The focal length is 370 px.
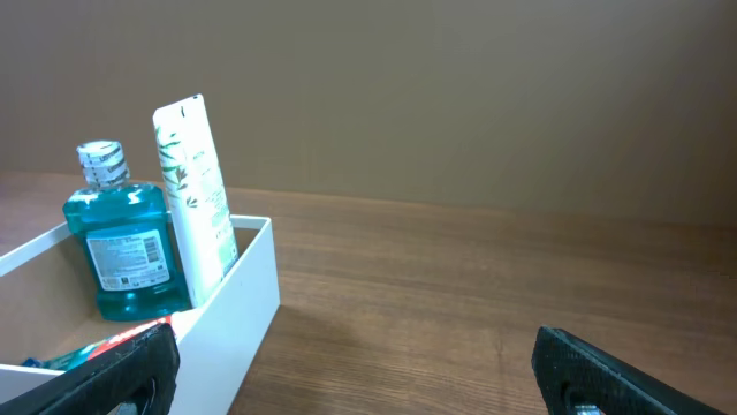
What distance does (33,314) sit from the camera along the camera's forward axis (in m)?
0.312

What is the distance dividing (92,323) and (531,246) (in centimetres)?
51.7

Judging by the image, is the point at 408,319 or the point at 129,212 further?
the point at 408,319

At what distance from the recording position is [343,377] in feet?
1.021

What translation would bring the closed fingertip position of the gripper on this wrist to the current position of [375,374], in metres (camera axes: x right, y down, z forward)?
(0.010, 0.107, 0.220)

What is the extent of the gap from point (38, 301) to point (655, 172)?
0.754m

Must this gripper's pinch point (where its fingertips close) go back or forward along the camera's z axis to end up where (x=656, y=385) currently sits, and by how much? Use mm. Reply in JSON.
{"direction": "back", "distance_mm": 31}

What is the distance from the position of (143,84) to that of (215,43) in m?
0.160

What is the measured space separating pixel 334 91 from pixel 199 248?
0.358 meters

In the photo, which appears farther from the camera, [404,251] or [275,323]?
[404,251]

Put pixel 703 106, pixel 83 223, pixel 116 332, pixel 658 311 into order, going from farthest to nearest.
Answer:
1. pixel 703 106
2. pixel 658 311
3. pixel 116 332
4. pixel 83 223

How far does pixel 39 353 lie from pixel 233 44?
0.457 meters

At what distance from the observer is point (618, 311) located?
1.271 ft

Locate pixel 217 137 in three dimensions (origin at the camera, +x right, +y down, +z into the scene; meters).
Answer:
(-0.256, -0.119, 0.644)

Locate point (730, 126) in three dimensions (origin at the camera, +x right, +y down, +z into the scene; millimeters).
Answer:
(495, -109, 502)

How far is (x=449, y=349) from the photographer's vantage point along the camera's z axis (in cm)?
34.0

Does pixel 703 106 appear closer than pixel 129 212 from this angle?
No

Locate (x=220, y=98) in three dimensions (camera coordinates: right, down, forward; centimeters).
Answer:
(-23.7, -17.7, 61.1)

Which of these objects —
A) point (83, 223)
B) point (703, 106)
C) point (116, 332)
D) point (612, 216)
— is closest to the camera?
point (83, 223)

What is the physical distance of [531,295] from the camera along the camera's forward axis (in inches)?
16.20

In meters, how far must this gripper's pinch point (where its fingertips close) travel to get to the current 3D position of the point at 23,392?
0.210

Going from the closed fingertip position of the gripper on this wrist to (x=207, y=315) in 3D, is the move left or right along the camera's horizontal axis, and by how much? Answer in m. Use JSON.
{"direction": "left", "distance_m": 0.101}

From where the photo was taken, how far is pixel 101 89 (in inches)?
25.26

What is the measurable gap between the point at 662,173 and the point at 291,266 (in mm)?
548

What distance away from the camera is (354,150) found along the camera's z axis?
24.08 inches

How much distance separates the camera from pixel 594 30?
481 mm

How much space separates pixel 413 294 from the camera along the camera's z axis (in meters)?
0.412
